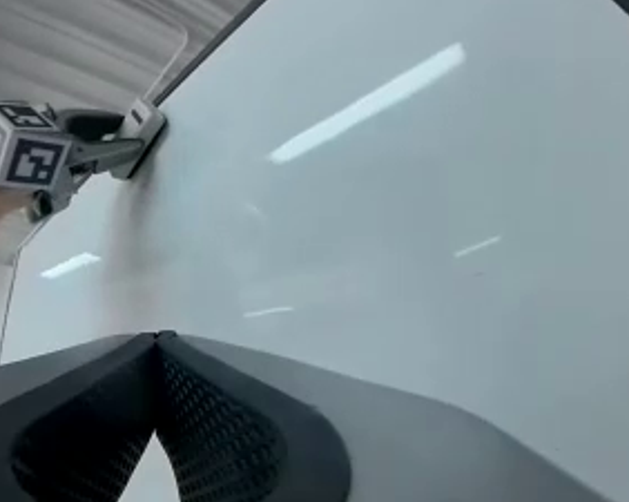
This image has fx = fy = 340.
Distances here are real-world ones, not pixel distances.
Euclidean the point at (5,242)–the point at (72,56) ... 3.49 m
measured depth of the point at (121,170) ... 0.38 m
range to the point at (72,56) ... 1.31 m
dist the point at (132,74) to the point at (143,25) ... 0.36 m
farthest of the point at (5,242) and the point at (41,186) ... The point at (5,242)
camera-to-point at (132,74) distance ... 1.59 m
the point at (143,25) camera distance ... 1.33 m
